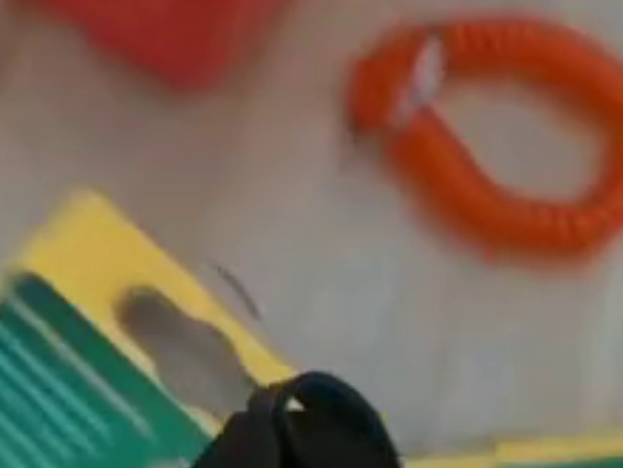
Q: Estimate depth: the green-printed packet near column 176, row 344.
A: 14.4 cm
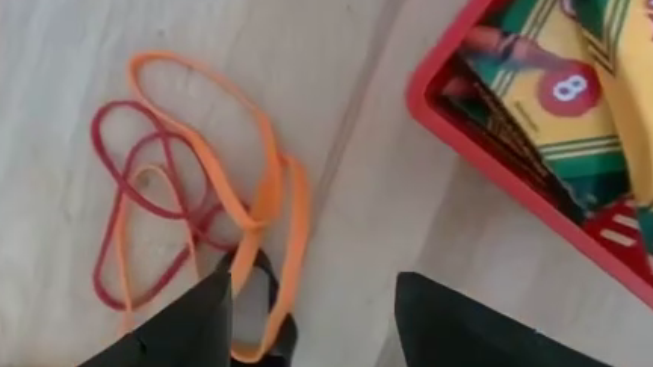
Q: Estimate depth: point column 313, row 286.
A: 19.0 cm
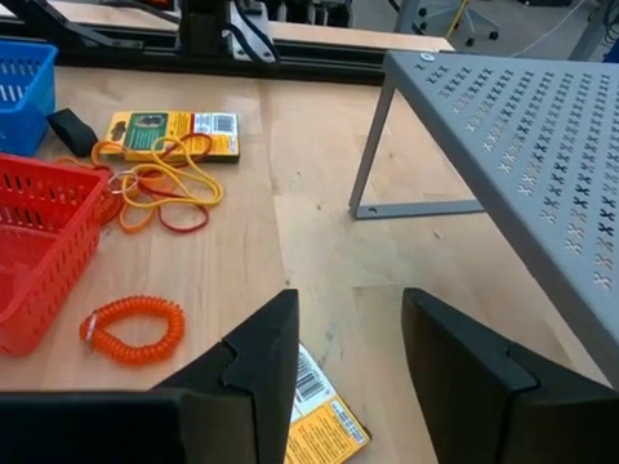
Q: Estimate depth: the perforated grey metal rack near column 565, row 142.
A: 21.4 cm
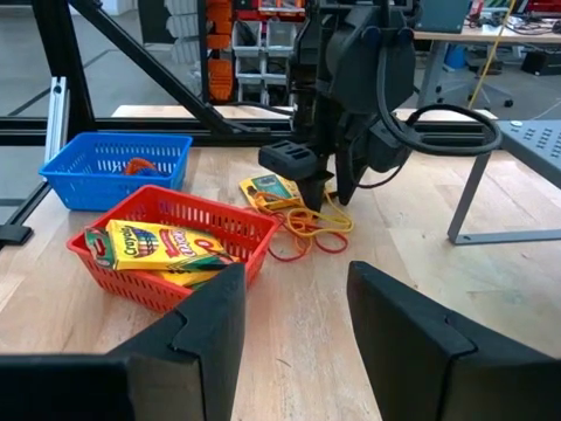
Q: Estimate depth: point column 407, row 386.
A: 7.3 cm
